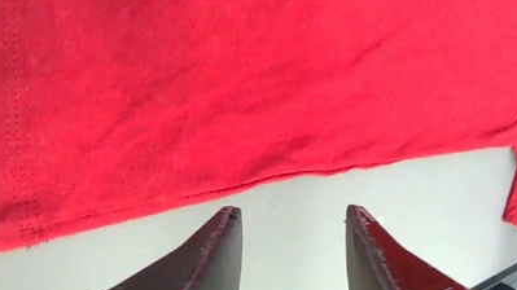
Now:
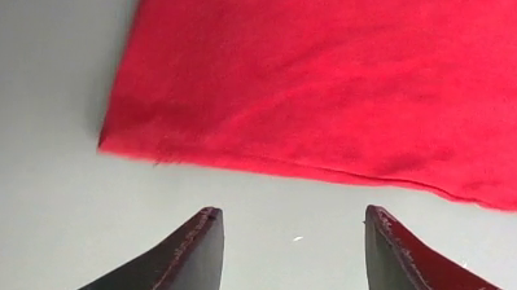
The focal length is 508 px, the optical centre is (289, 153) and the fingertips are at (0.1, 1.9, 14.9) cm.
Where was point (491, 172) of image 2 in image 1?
[359, 138]
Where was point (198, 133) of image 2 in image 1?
[53, 212]
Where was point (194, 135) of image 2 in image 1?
[50, 214]
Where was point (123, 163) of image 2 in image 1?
[0, 256]
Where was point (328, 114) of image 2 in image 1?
[168, 154]
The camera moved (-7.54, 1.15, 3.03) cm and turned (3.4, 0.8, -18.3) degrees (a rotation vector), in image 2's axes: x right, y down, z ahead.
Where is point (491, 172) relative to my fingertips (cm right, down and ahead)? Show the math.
Same point in image 1: (359, 138)
Lens distortion: small
Corrected for the turn = (359, 138) rotated by (-3.4, -0.8, 18.3) degrees = (348, 189)
Parallax in x = 348 - 491 = -143 px
Pixels from centre = 348 - 289 = 59 px
Depth = (focal length * move right - pixels from centre * move ahead) / parallax = (508 * (-7.54) - 59 * 3.03) / (-143) = (-3830.32 - 178.77) / (-143) = -4009.09 / (-143) = 28.0 cm
Right of the camera = (x - centre x) * depth / focal length = (491 - 289) * 28.0 / 508 = 11.1 cm
Down from the camera = (y - centre y) * depth / focal length = (172 - 153) * 28.0 / 508 = 1.0 cm
From the fingertips = (right, down, depth) - fingertips = (11.1, 1.0, 28.0) - (0.1, 1.9, 14.9) = (11.0, -0.9, 13.1) cm
Would the fingertips close on that exact spot? no
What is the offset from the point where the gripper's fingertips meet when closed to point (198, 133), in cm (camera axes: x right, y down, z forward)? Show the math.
Same point in image 1: (53, 212)
Lens distortion: small
Corrected for the turn = (53, 212) rotated by (-3.4, -0.8, 18.3) degrees = (32, 163)
Parallax in x = 32 - 198 = -166 px
Pixels from centre = 32 - 289 = -257 px
Depth = (focal length * move right - pixels from centre * move ahead) / parallax = (508 * (-7.54) - (-257) * 3.03) / (-166) = (-3830.32 - (-778.71)) / (-166) = -3051.61 / (-166) = 18.4 cm
Right of the camera = (x - centre x) * depth / focal length = (198 - 289) * 18.4 / 508 = -3.3 cm
Down from the camera = (y - centre y) * depth / focal length = (133 - 153) * 18.4 / 508 = -0.7 cm
From the fingertips = (right, down, depth) - fingertips = (-3.3, -0.7, 18.4) - (0.1, 1.9, 14.9) = (-3.4, -2.6, 3.5) cm
Would the fingertips close on that exact spot? no
